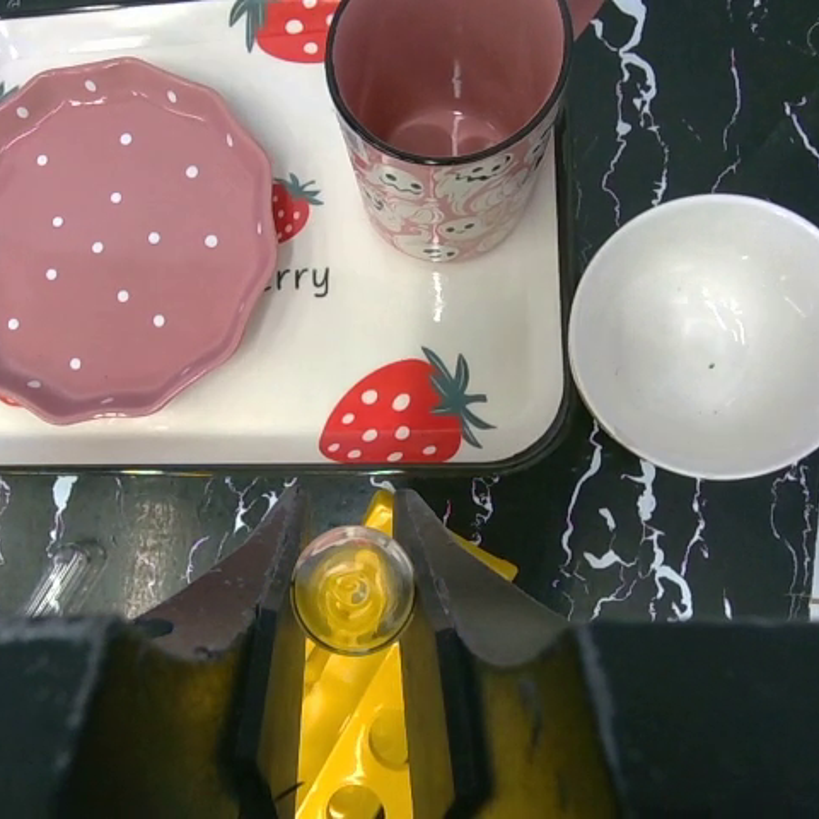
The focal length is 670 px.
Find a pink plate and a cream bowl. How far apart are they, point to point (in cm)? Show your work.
Pink plate: pixel (104, 239), depth ≈ 36.2 cm
Cream bowl: pixel (722, 323), depth ≈ 31.7 cm
Gap across the image ≈ 31.6 cm
Depth gap = 36.2 − 31.7 = 4.5 cm
Straight-line distance = √(gap across the image² + depth gap²) = √(31.6² + 4.5²) = 31.9 cm
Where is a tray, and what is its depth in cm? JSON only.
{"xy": [355, 314], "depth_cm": 35.1}
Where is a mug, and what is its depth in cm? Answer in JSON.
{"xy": [446, 86], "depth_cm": 29.8}
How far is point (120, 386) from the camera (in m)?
0.354
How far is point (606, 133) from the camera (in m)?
0.346
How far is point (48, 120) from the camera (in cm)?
37.1
